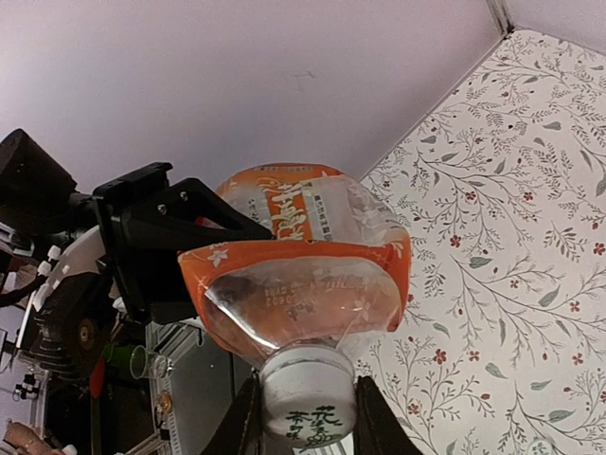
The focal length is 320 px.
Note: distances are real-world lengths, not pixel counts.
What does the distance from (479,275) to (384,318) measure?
12.83 inches

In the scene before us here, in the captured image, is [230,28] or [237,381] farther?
[237,381]

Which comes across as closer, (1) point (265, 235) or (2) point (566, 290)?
(1) point (265, 235)

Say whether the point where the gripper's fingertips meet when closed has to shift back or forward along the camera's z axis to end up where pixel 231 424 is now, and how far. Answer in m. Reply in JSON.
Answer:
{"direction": "back", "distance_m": 0.027}

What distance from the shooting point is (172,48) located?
41.2 cm

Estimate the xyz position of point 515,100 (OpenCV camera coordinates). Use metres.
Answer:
(0.363, -0.214, 0.444)

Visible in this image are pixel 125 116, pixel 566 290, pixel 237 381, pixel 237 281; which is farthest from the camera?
pixel 237 381

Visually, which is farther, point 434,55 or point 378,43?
point 434,55

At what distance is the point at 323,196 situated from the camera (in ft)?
0.624

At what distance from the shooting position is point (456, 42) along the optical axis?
0.546 meters

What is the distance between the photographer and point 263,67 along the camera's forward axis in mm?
480

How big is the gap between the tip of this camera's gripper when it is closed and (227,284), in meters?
0.052

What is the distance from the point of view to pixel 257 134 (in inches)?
21.42

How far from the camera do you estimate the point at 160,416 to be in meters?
0.684

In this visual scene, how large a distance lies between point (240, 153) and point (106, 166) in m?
0.241

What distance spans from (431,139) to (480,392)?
421 mm

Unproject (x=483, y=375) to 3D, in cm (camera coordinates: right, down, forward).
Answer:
(21.6, 18.1, 31.9)

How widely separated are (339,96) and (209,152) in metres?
0.251

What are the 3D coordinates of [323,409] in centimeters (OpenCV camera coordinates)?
(0.5, 5.1, 7.9)

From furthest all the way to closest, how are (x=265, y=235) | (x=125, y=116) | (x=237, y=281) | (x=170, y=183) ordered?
(x=170, y=183) > (x=125, y=116) > (x=265, y=235) > (x=237, y=281)

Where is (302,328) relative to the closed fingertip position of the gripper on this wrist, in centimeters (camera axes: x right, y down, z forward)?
(-0.2, -1.7, 1.6)

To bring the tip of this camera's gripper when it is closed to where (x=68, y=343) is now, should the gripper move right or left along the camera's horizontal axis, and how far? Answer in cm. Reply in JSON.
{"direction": "left", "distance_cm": 10.6}

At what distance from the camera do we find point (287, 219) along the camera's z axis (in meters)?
0.182

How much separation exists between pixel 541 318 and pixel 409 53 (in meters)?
0.505

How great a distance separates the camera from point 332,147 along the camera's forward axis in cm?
60.7

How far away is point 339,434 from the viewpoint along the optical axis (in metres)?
0.081

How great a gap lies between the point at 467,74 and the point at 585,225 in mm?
390
